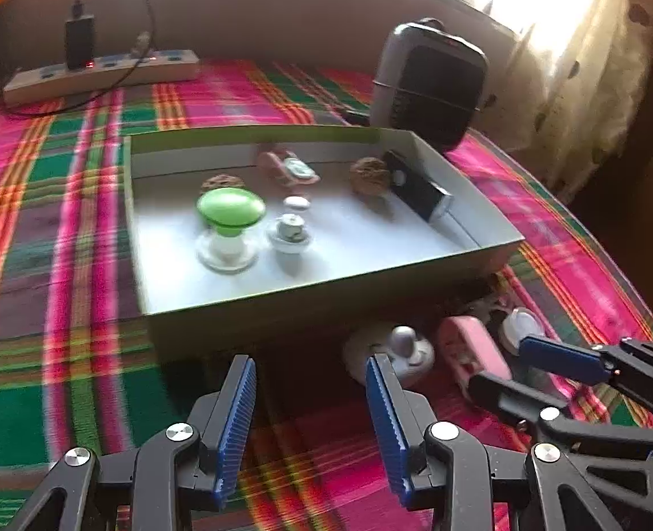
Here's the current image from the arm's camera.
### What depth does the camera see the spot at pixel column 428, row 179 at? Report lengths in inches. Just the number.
10.0

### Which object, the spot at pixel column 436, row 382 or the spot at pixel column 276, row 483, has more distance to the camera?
spot at pixel column 436, row 382

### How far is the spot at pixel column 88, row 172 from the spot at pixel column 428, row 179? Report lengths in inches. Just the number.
10.0

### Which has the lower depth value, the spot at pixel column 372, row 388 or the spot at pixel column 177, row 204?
spot at pixel column 372, row 388

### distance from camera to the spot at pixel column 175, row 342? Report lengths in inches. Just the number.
4.9

